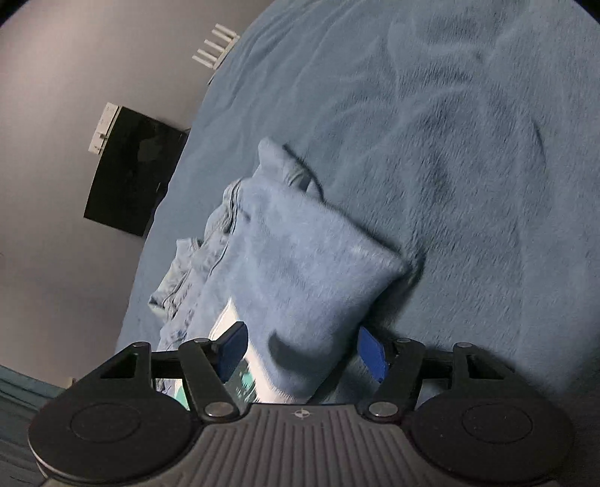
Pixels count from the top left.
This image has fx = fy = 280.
Give me the direct distance from point column 87, row 117 to point column 105, row 309.
A. 2.63 m
B. 1.66 m
C. 4.18 m
Answer:
B. 1.66 m
Tell me the distance between the camera and point column 91, row 213.
A. 1.58 m
B. 2.32 m
C. 5.03 m
D. 3.42 m
Answer:
A. 1.58 m
which is deeper point column 110, row 292 or point column 87, row 117
A. point column 87, row 117
B. point column 110, row 292
Answer:
B. point column 110, row 292
Which is closer: point column 176, row 121, point column 105, row 309?
A. point column 176, row 121
B. point column 105, row 309
Answer:
A. point column 176, row 121
From where this photo was taken, how far away is point column 80, row 323?
A. 1.99 m
B. 1.23 m
C. 3.22 m
Answer:
A. 1.99 m
distance camera point column 123, row 284
A. 1.34 m
B. 2.04 m
Answer:
B. 2.04 m
